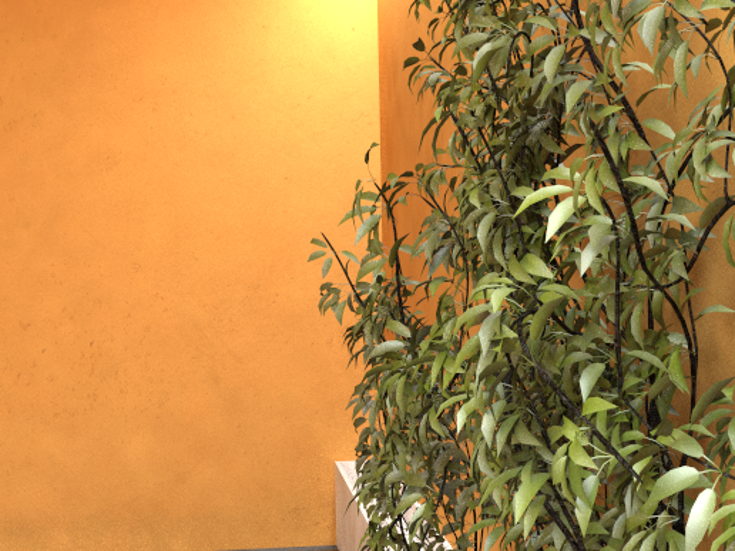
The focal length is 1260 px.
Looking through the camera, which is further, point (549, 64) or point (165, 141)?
point (165, 141)

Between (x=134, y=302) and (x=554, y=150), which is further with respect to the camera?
(x=134, y=302)

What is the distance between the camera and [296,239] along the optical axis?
19.8 ft

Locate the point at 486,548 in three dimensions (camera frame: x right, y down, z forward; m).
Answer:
(0.22, 0.50, 2.36)

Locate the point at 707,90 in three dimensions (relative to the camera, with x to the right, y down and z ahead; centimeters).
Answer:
(59, -32, 219)

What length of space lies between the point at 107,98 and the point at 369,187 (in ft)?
4.31

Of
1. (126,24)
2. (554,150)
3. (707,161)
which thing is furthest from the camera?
(126,24)

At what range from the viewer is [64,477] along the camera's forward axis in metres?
5.94

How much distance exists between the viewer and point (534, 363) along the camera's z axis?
1618 millimetres

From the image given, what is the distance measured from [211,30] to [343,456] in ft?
6.99

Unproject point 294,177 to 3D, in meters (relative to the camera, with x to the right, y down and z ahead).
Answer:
(-0.35, -0.47, 6.01)

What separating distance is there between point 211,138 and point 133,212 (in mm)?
509

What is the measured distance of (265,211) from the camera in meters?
6.00

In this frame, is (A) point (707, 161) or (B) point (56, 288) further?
(B) point (56, 288)

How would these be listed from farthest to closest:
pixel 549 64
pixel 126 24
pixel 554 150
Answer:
pixel 126 24 → pixel 554 150 → pixel 549 64

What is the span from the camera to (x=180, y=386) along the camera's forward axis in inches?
236

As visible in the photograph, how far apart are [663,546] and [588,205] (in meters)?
0.66

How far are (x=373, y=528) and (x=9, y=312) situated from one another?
364cm

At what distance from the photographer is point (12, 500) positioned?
5.92m

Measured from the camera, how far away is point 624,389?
1.73 metres

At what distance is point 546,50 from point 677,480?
1031mm

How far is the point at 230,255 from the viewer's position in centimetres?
599

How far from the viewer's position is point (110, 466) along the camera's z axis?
5.97m
